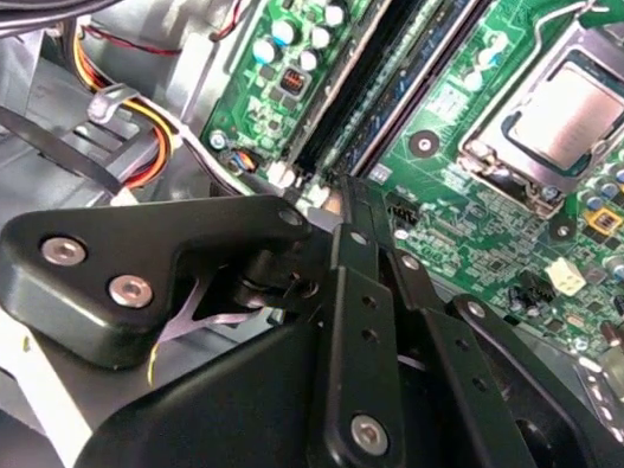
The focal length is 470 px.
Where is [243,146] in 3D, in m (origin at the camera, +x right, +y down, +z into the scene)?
(-0.029, -0.037, 0.199)

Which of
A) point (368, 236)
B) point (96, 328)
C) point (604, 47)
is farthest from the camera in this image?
point (604, 47)

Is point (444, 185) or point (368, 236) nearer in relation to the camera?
point (368, 236)

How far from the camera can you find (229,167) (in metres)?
0.20

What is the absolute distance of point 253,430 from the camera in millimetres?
66

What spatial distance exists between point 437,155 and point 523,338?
11.5 centimetres

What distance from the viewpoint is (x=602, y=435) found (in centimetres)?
9.3

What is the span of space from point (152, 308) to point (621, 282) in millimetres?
222

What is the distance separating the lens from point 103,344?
70 millimetres

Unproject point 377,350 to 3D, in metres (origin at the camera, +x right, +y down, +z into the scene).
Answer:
(0.011, 0.020, 0.082)

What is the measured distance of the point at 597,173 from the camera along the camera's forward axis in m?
0.18

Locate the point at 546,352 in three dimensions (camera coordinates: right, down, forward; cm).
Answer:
(12.3, 6.2, 24.2)

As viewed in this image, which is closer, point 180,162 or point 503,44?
point 503,44

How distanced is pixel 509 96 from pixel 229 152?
0.368 ft

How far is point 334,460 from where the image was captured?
0.06 m

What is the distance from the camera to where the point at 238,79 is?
7.30 inches

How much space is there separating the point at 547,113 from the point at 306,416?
15.4cm

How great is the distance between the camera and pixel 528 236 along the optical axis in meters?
0.21

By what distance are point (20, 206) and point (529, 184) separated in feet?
0.59

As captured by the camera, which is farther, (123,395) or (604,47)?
(604,47)

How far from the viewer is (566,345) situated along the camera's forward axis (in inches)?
9.47

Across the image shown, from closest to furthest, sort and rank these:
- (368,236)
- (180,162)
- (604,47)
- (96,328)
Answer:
(96,328) < (368,236) < (604,47) < (180,162)
